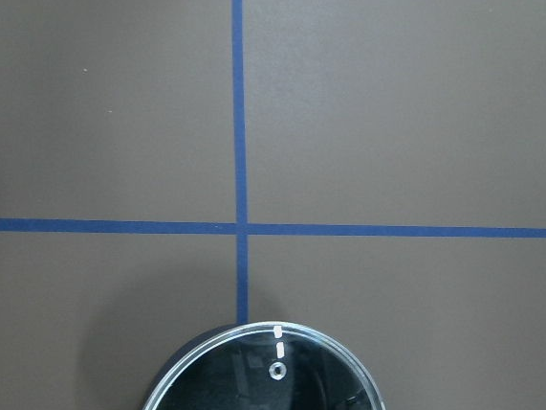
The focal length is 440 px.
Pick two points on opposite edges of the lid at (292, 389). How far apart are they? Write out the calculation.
Physical size ~ 15.9 cm
Opposite edges: (153, 389), (376, 389)
Size in the image = 376 - 153 = 223 px
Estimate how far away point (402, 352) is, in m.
0.421
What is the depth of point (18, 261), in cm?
34.3
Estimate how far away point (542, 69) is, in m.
0.510
